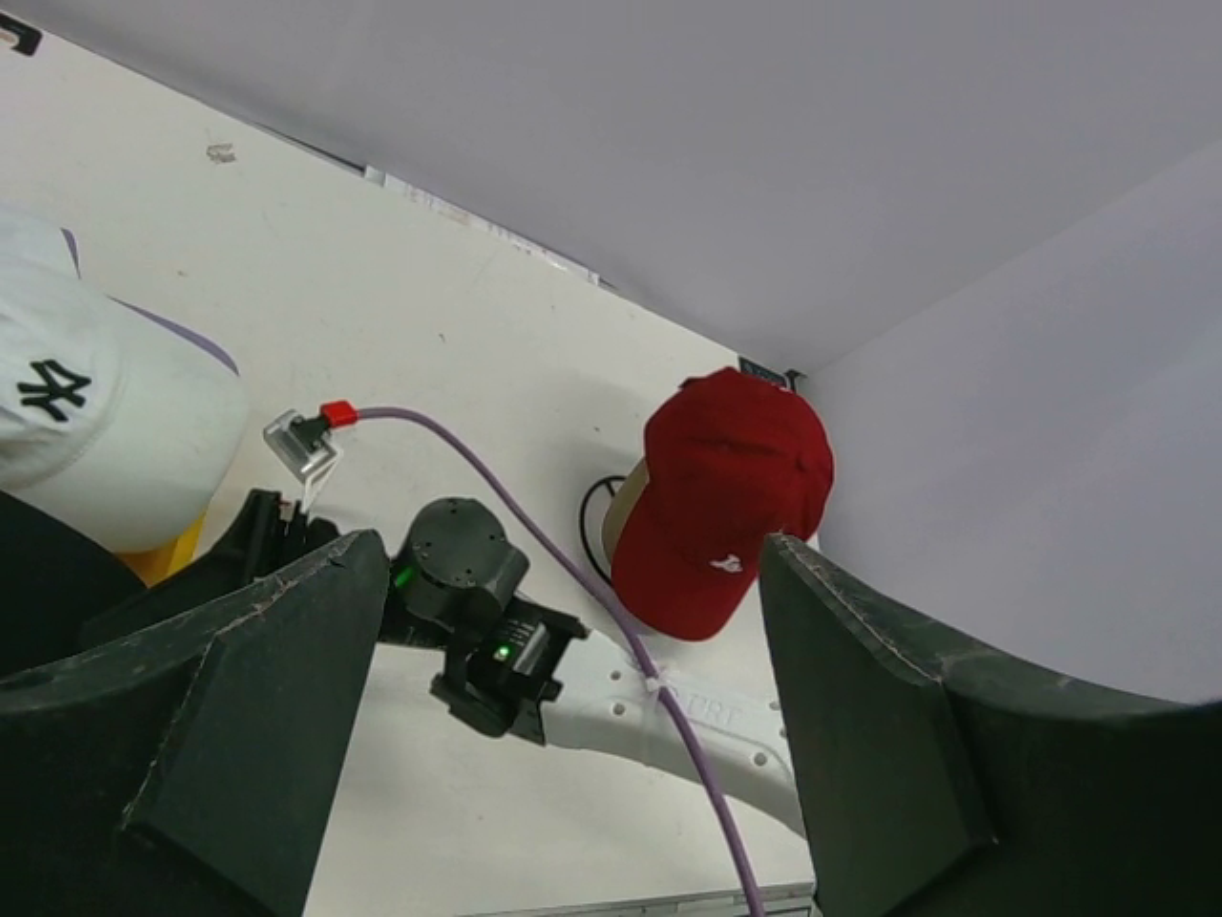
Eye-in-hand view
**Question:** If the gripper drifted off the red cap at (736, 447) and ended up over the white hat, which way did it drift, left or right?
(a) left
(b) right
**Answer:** (a)

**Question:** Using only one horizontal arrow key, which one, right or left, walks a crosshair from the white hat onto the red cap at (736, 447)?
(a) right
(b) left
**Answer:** (a)

